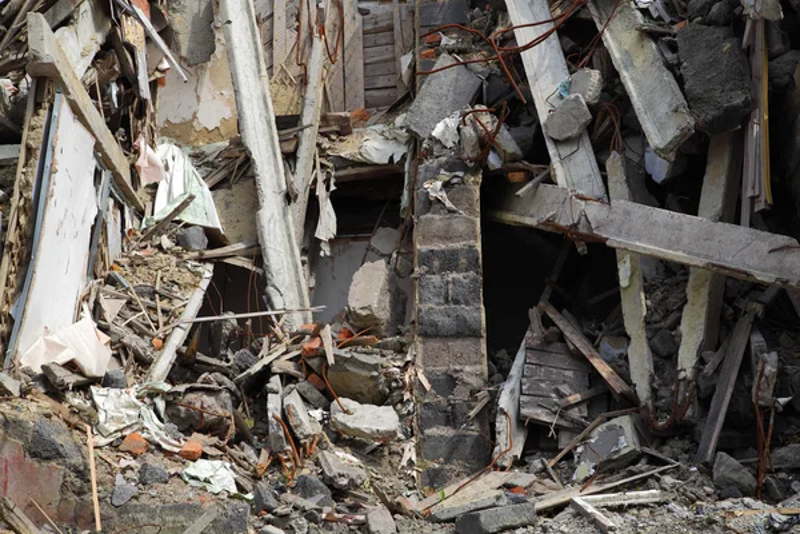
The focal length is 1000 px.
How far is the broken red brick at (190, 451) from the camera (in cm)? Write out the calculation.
Edge pixels: (178, 451), (203, 451)
True size ≈ 17.4 cm
Size in the image = 203 - 178 = 25 px
Distance = focal length × true size / size in the image = 1000 × 17.4 / 25 = 696.0 cm
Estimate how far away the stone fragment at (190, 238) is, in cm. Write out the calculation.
Edge pixels: (175, 238), (207, 238)
True size ≈ 29.7 cm
Size in the image = 207 - 175 = 32 px
Distance = focal length × true size / size in the image = 1000 × 29.7 / 32 = 928.1 cm
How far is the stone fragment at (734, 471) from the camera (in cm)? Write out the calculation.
Edge pixels: (713, 464), (754, 493)
True size ≈ 34.0 cm
Size in the image = √((754 - 713)² + (493 - 464)²) = 50 px
Distance = focal length × true size / size in the image = 1000 × 34.0 / 50 = 680.0 cm
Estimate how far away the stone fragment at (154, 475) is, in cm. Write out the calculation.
Edge pixels: (138, 474), (169, 474)
True size ≈ 20.6 cm
Size in the image = 169 - 138 = 31 px
Distance = focal length × true size / size in the image = 1000 × 20.6 / 31 = 664.5 cm
